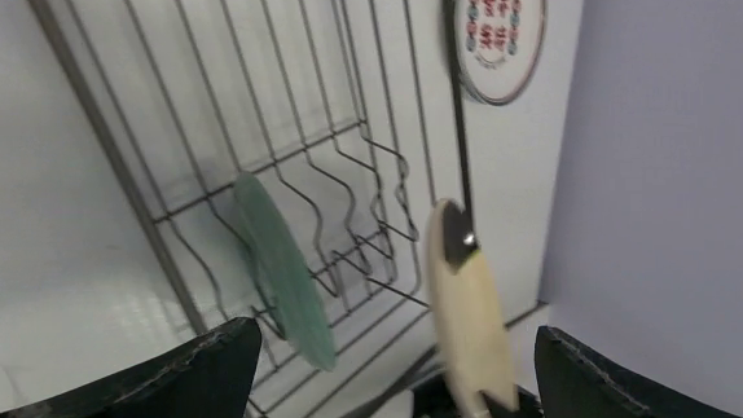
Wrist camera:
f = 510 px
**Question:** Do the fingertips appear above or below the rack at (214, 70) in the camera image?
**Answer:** The fingertips appear below the rack at (214, 70) in the camera image.

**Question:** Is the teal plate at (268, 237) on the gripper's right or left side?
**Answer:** It's left for the teal plate at (268, 237).

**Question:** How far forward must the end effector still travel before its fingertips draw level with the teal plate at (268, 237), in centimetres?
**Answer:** Looks like 12.7 cm.

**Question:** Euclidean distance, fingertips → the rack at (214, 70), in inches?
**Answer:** roughly 11.3 in

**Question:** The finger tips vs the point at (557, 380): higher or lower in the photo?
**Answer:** The finger tips are higher in the photo.

